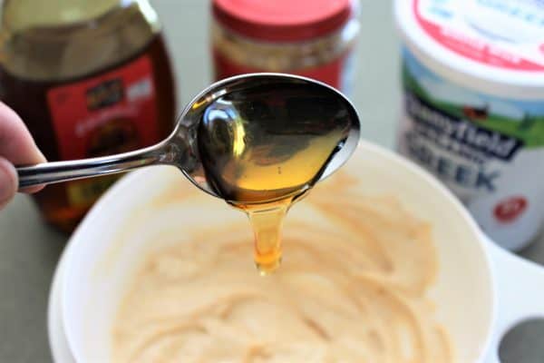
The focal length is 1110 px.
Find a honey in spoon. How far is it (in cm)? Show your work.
Pixel: (270, 153)
Endpoints: (256, 264), (296, 84)
Size in the image = √((296 − 256)² + (264 − 84)²) = 184 px
Actual size ≈ 7.0 cm
Distance = focal length × actual size / size in the image = 1110 × 7.0 / 184 = 42.2 cm
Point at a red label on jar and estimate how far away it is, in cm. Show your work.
Pixel: (313, 73)
Endpoints: (215, 66), (343, 73)
Size in the image = √((343 − 215)² + (73 − 66)²) = 128 px
Actual size ≈ 6.1 cm
Distance = focal length × actual size / size in the image = 1110 × 6.1 / 128 = 52.9 cm
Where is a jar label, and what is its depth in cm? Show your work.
Pixel: (103, 119)
Endpoints: (67, 193), (145, 55)
Size in the image = √((145 − 67)² + (193 − 55)²) = 159 px
Actual size ≈ 7.3 cm
Distance = focal length × actual size / size in the image = 1110 × 7.3 / 159 = 51.0 cm
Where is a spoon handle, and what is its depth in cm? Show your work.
Pixel: (89, 167)
Endpoints: (20, 178), (163, 154)
Size in the image = √((163 − 20)² + (178 − 154)²) = 145 px
Actual size ≈ 5.0 cm
Distance = focal length × actual size / size in the image = 1110 × 5.0 / 145 = 38.3 cm
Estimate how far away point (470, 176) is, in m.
0.506
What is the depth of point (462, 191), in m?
0.516
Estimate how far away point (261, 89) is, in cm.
41.9
